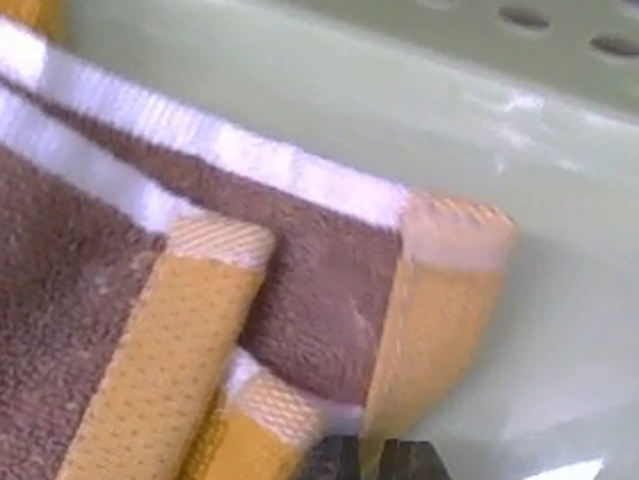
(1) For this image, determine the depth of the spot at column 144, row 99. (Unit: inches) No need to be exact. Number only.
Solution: 6
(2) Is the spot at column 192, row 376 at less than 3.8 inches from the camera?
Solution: Nope
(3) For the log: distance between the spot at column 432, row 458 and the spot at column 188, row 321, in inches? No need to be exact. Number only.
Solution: 2
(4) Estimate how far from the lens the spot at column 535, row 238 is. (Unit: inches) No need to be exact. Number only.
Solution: 6
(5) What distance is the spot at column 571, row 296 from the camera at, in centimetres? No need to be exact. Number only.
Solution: 16
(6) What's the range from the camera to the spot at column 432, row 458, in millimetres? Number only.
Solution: 128
